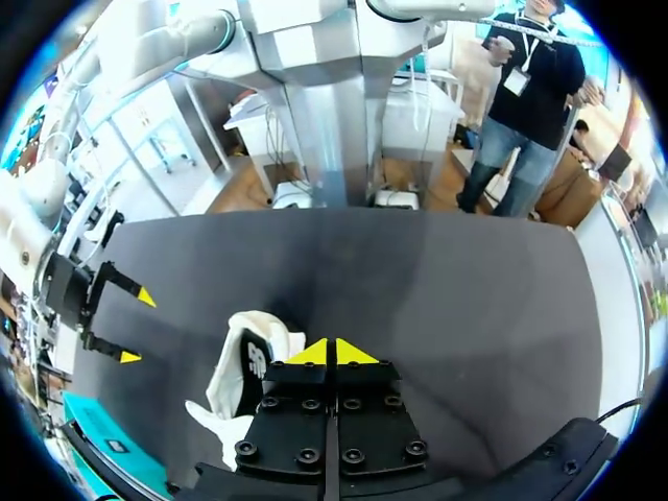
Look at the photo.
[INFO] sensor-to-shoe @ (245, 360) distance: 259 mm
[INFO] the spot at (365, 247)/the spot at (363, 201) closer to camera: the spot at (365, 247)
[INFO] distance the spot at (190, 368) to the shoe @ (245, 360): 171 mm
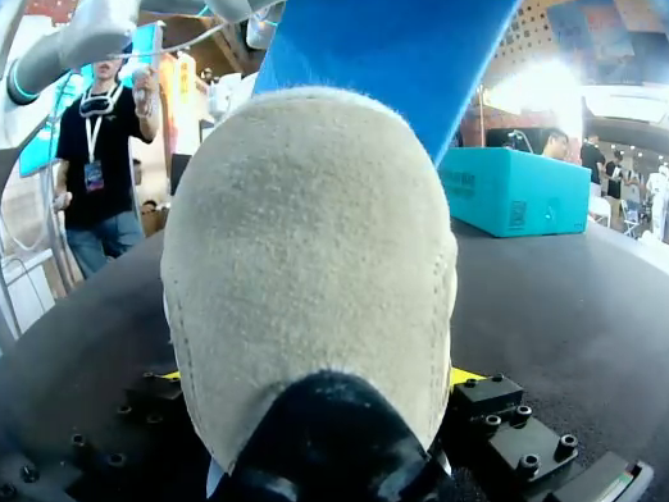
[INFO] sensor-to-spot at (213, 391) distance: 50 mm
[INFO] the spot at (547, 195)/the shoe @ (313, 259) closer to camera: the shoe @ (313, 259)
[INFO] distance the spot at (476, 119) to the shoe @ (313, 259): 6665 mm
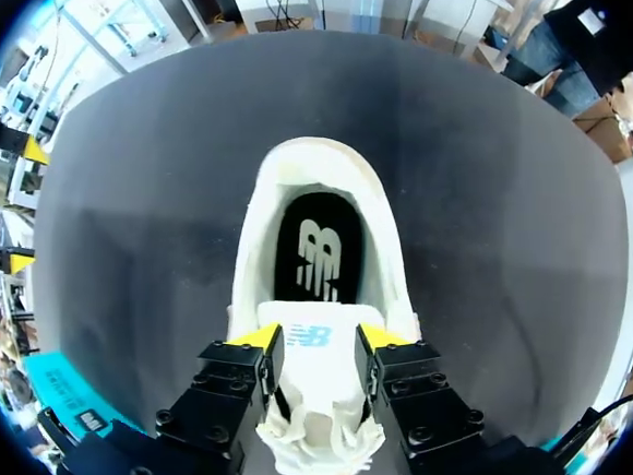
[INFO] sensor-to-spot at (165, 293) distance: 207 mm
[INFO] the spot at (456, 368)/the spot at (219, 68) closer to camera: the spot at (456, 368)
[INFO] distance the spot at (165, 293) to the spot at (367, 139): 264 mm
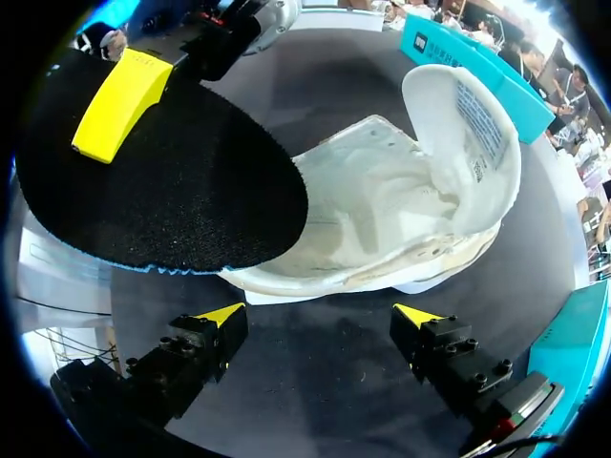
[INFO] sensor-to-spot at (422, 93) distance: 66 mm
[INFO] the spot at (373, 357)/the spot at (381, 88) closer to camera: the spot at (373, 357)
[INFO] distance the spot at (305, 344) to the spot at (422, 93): 204 mm
